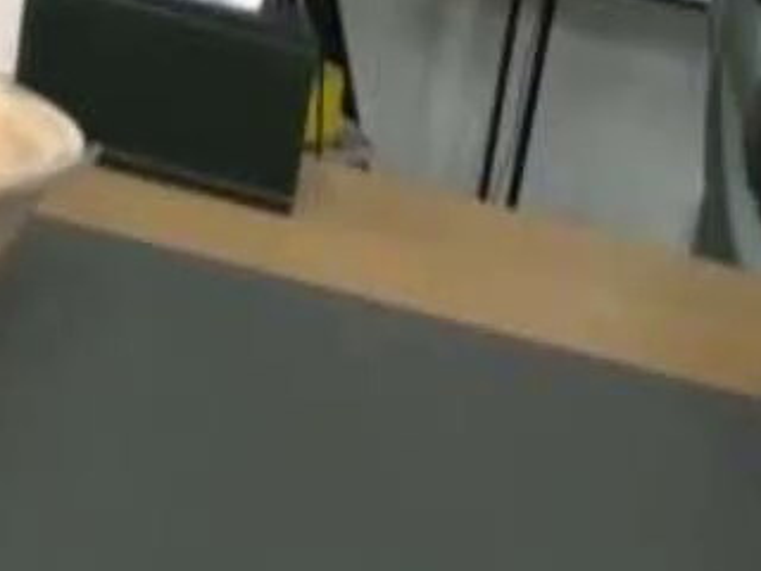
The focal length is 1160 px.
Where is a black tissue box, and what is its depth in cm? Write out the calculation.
Position in the image: (189, 93)
Endpoints: (23, 36), (306, 119)
Size in pixels = √((306 - 23)² + (119 - 36)²) = 295 px
Real size ≈ 19.2 cm
Depth = focal length × real size / size in pixels = 1160 × 19.2 / 295 = 75.5 cm
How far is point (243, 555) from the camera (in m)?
0.418
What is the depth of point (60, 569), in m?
0.390
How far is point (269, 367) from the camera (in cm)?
56.1
